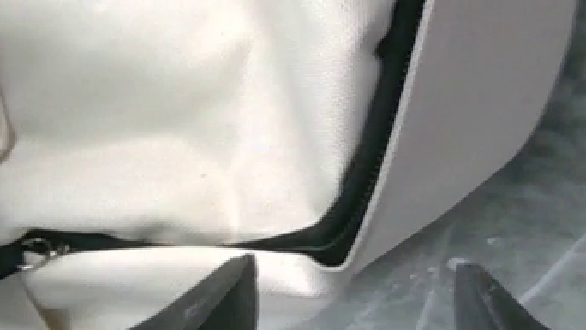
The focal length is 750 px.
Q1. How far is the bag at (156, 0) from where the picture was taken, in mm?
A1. About 207mm

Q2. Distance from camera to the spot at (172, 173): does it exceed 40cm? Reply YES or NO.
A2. NO

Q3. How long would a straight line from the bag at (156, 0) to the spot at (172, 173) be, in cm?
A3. About 4.9cm

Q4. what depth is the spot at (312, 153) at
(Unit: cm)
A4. About 17.2cm

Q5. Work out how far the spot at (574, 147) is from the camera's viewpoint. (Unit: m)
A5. About 0.260m

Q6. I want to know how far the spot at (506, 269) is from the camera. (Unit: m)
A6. About 0.267m

